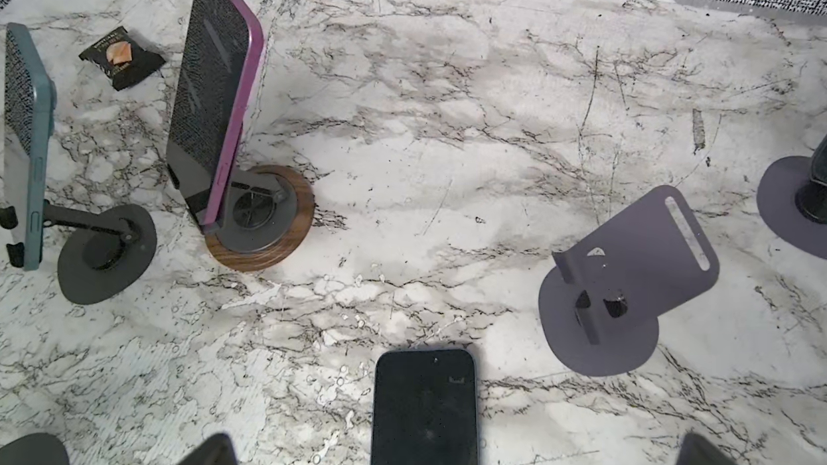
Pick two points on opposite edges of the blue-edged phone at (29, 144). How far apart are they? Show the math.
True span ~ 14.7 cm
Opposite edges: (28, 269), (30, 35)
Apparent span = sqrt((30 - 28)**2 + (269 - 35)**2) = 234 px
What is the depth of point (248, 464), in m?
0.305
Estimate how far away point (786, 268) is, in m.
0.338
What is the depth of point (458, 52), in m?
0.474
